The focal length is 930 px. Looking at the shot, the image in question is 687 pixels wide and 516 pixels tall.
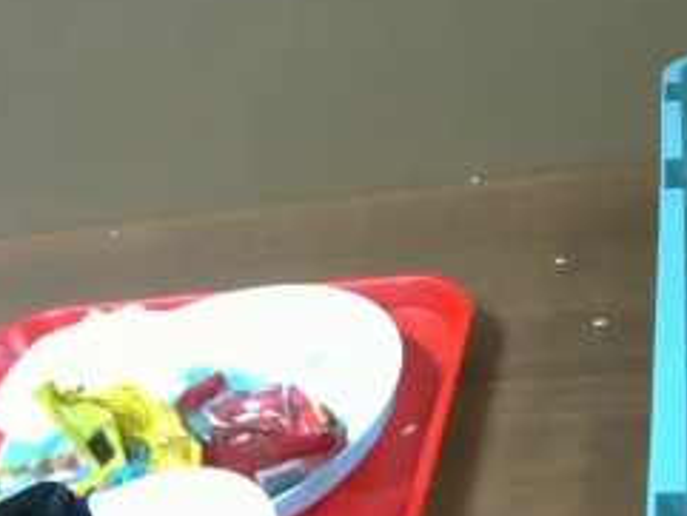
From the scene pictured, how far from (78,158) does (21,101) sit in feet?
0.179

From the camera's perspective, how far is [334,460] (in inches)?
15.11

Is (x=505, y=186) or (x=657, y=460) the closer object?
(x=657, y=460)

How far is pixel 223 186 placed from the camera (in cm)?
69.7

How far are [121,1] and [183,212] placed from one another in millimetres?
158

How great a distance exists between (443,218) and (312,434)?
25.4 centimetres

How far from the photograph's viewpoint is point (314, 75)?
635mm

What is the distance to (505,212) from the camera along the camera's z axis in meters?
0.585

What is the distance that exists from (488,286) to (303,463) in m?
0.177

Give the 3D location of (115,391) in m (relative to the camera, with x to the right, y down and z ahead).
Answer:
(-0.090, 0.054, 0.405)

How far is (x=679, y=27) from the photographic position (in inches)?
21.63

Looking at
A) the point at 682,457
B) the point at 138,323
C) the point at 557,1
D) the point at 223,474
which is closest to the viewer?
the point at 682,457

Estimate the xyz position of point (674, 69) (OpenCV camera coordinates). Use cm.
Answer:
(16.9, -9.6, 45.0)

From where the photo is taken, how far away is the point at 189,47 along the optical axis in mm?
650

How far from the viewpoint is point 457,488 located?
379 mm

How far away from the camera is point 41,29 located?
675 mm

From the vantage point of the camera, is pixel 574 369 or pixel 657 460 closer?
pixel 657 460

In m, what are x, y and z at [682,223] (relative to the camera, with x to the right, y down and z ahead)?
(0.118, -0.011, 0.309)

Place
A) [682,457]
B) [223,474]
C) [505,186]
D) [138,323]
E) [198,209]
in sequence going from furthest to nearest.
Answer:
[198,209]
[505,186]
[138,323]
[223,474]
[682,457]

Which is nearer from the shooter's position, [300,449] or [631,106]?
[300,449]

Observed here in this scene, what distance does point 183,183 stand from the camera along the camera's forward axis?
0.704 metres

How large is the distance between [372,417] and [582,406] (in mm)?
91

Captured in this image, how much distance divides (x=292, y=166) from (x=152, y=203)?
11.5 cm
